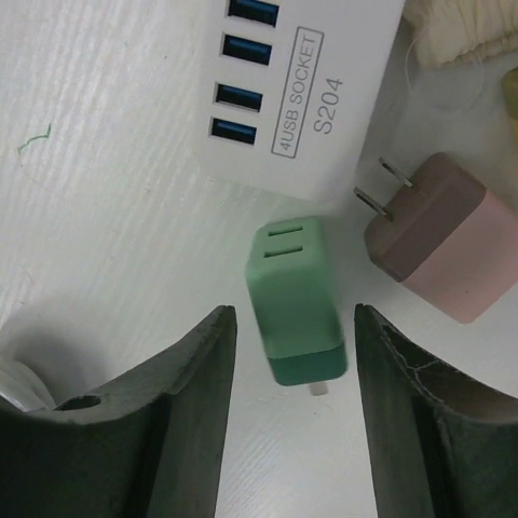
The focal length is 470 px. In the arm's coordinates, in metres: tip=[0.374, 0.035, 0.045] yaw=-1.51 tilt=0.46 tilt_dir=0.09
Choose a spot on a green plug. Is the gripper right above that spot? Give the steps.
Green plug: at (291, 285)
Going straight down, the gripper lands at: (293, 313)
Error right in the picture ~ 0.000 m
Error up in the picture ~ 0.013 m
Picture right, in the arm's axes = (cos(yaw), sin(yaw)) = (cos(-1.51), sin(-1.51)) = (0.061, -0.998)
Picture up, in the arm's axes = (-sin(yaw), cos(yaw)) = (0.998, 0.061)
Move = error right * picture right + error up * picture up = 0.000 * (0.061, -0.998) + 0.013 * (0.998, 0.061) = (0.013, 0.001) m
Goal = tip + move = (0.374, 0.035) + (0.013, 0.001) = (0.387, 0.036) m
Length of the move = sqrt(0.013**2 + 0.001**2) = 0.013 m
Lined up (within 0.02 m)? 0.013 < 0.02, so yes
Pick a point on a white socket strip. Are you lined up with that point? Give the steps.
White socket strip: at (297, 97)
Going straight down, the gripper lands at: (293, 313)
Error right in the picture ~ 0.001 m
Error up in the picture ~ 0.065 m
Picture right, in the arm's axes = (cos(yaw), sin(yaw)) = (cos(-1.51), sin(-1.51)) = (0.061, -0.998)
Picture up, in the arm's axes = (-sin(yaw), cos(yaw)) = (0.998, 0.061)
Move = error right * picture right + error up * picture up = 0.001 * (0.061, -0.998) + 0.065 * (0.998, 0.061) = (0.065, 0.003) m
Goal = tip + move = (0.374, 0.035) + (0.065, 0.003) = (0.439, 0.038) m
Length of the move = sqrt(0.065**2 + 0.003**2) = 0.065 m
Lined up (within 0.02 m)? 0.065 >= 0.02, so no
